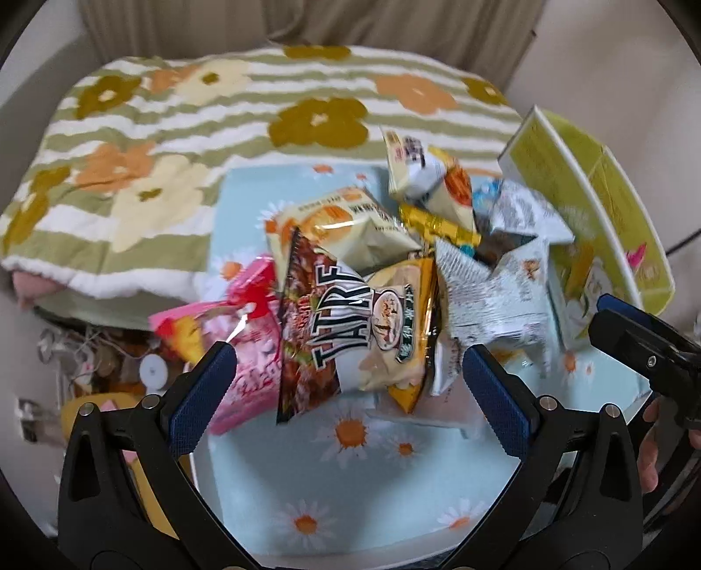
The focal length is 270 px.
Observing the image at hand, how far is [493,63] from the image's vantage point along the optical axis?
3.154 ft

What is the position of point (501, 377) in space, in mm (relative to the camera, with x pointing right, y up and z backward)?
(53, -38, -79)

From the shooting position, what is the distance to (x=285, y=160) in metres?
0.537

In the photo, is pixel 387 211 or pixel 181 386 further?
pixel 387 211

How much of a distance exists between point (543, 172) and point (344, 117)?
0.545 meters

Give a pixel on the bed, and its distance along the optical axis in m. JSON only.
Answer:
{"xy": [183, 145], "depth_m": 0.546}

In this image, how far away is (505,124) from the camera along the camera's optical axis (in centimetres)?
77.7

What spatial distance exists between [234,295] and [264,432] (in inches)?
4.69

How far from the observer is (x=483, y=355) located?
0.095 metres

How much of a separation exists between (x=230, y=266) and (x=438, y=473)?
28.1 cm

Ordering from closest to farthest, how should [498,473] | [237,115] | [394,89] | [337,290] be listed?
[337,290] → [498,473] → [237,115] → [394,89]

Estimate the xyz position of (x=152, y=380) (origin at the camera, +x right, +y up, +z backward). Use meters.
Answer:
(-0.703, -0.395, -0.703)

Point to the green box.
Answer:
(614,192)

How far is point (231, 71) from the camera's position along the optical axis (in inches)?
27.24

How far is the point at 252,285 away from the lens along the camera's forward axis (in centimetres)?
18.2

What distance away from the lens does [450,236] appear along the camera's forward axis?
249 millimetres

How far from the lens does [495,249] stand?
0.304 metres

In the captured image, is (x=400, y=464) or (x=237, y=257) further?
(x=237, y=257)

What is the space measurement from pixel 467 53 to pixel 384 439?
1.618 metres
